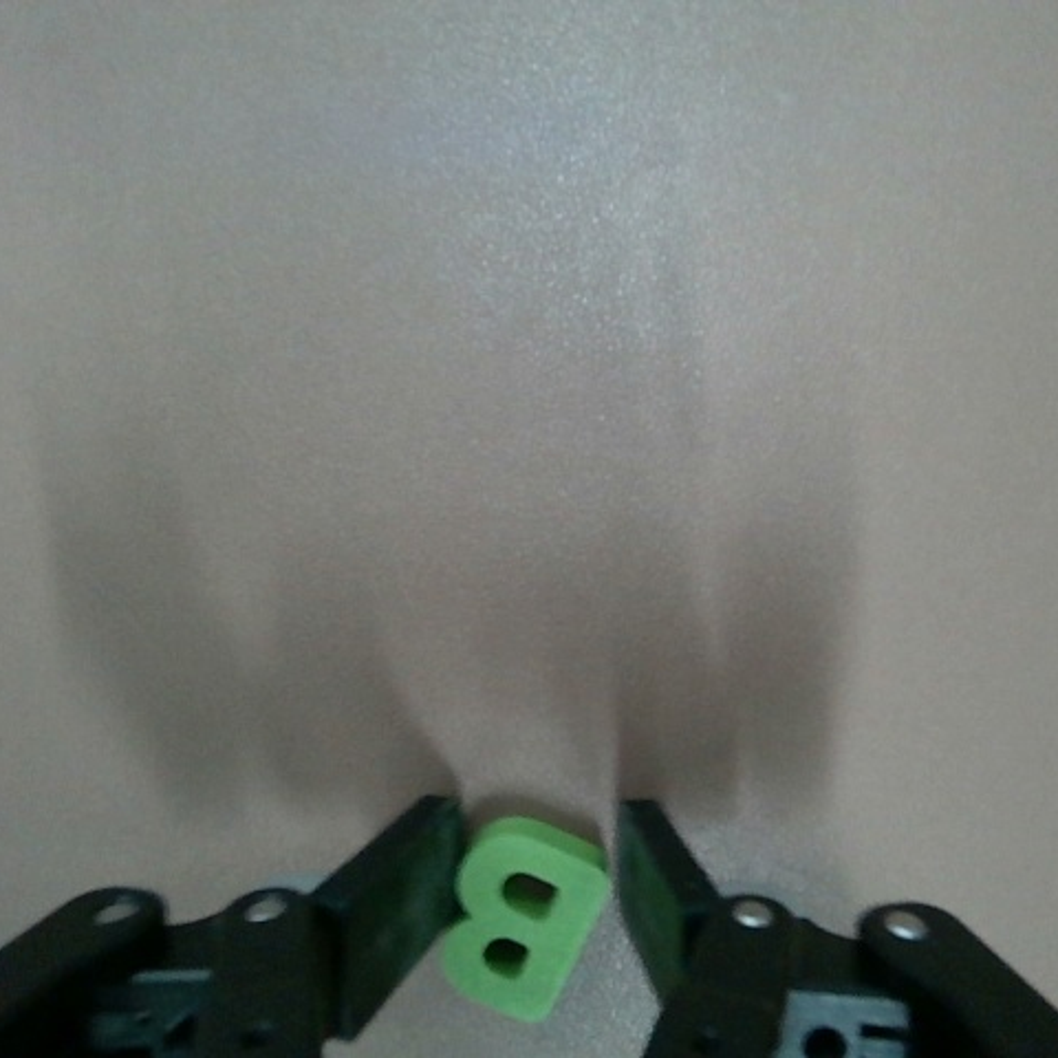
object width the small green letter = 0.023 m
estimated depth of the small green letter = 0.147 m
